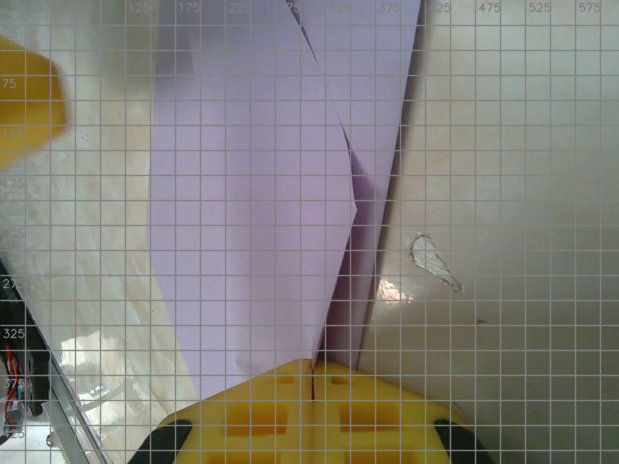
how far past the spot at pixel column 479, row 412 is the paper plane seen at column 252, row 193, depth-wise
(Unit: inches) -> approx. 1.2 in
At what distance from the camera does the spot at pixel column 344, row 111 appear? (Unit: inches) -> approx. 3.1 in
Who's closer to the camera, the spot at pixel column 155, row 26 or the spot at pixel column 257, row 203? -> the spot at pixel column 257, row 203
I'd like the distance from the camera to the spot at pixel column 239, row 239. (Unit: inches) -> approx. 4.1 in
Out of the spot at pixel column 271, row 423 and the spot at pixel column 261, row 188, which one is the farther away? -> the spot at pixel column 261, row 188
